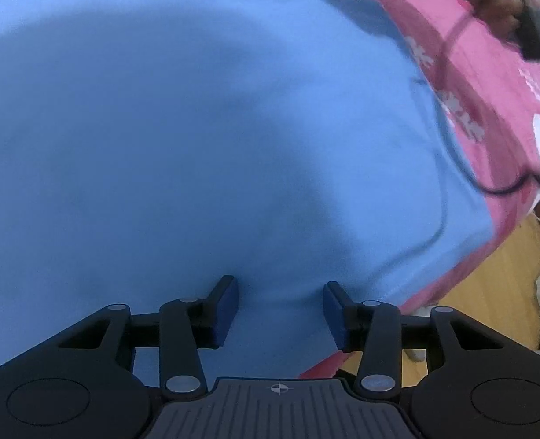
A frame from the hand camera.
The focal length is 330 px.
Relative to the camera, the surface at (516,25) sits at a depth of 16.3 centimetres.
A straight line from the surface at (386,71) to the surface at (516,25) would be 11.9 centimetres long.
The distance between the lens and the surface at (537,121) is 33.8 centimetres.
